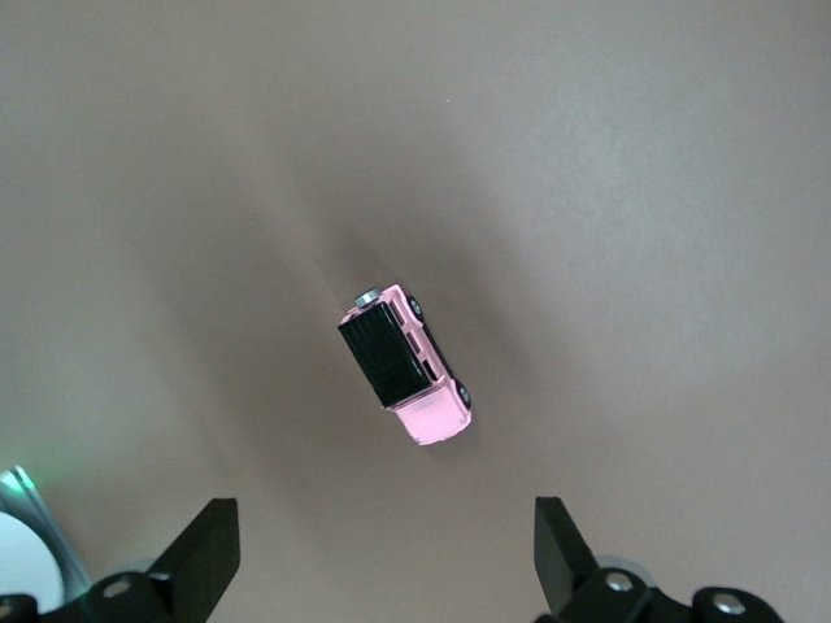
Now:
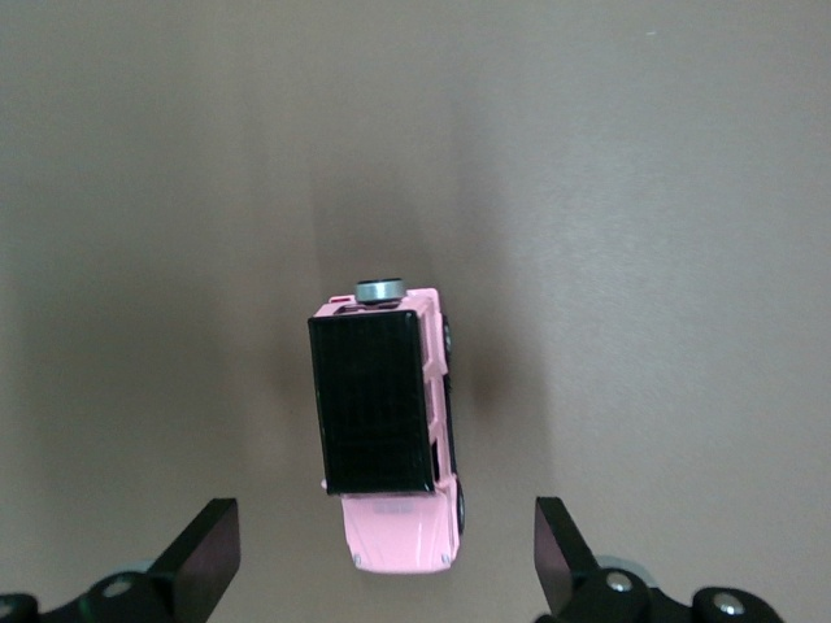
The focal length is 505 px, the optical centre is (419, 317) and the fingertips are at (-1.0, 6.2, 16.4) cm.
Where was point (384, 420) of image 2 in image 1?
[392, 359]
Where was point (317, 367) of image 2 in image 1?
[351, 348]
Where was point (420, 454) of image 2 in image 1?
[417, 370]
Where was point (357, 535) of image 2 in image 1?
[412, 427]
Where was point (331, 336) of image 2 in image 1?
[351, 331]
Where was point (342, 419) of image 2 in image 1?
[373, 368]
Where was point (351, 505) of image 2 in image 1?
[402, 412]
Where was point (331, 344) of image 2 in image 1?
[352, 334]
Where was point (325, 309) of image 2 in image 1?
[345, 319]
